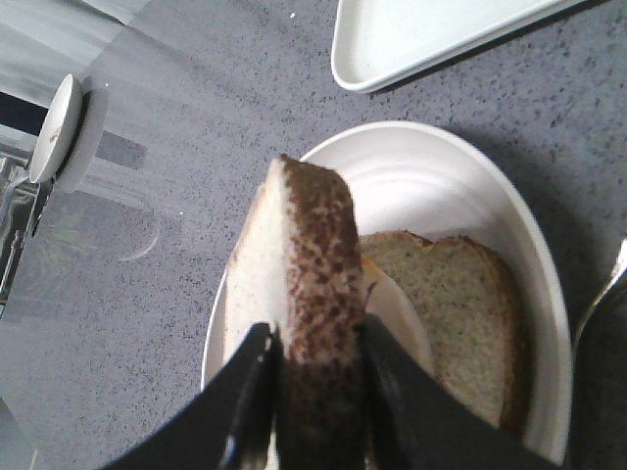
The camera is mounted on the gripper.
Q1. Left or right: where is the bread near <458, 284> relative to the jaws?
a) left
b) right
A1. b

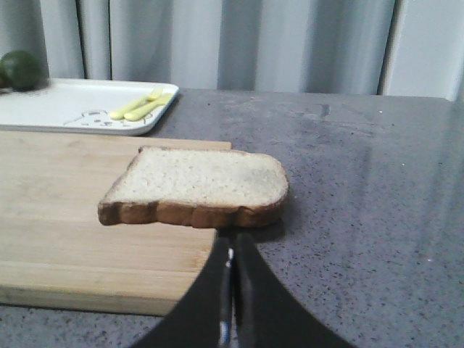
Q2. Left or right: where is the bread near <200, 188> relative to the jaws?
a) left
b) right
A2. a

